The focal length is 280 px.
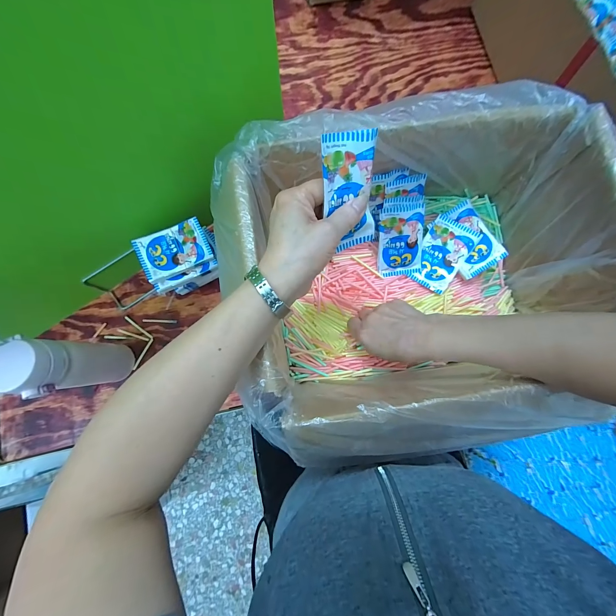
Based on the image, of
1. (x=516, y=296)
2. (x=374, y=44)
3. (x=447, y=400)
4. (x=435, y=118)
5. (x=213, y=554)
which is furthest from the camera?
(x=213, y=554)

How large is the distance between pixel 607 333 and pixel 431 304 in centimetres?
22.2

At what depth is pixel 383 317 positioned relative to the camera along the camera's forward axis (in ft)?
1.153

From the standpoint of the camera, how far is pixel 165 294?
547mm

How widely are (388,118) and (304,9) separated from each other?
0.667m

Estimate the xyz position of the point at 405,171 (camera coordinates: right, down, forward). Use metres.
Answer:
(0.134, -0.188, 0.389)

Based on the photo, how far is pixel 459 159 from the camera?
0.376m

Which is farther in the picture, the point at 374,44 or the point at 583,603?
the point at 374,44

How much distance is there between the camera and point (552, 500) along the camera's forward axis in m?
0.718

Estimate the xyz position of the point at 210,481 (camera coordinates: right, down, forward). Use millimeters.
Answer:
(-370, 657, 1065)

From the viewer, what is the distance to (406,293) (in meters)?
0.432

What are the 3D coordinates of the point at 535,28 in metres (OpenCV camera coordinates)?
(0.431, -0.529, 0.534)

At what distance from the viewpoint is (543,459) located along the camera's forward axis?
0.745m

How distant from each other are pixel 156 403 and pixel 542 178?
51.3 centimetres

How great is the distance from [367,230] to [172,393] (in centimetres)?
23.2

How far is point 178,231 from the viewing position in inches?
17.78

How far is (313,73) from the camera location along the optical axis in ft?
2.158

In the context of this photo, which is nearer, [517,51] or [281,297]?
[281,297]

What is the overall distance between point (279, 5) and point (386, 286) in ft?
2.598

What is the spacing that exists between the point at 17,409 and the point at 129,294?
11.01 inches

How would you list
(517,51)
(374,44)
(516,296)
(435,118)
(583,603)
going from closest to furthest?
(583,603)
(435,118)
(516,296)
(517,51)
(374,44)

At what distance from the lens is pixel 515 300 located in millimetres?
453

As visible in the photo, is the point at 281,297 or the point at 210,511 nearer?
the point at 281,297
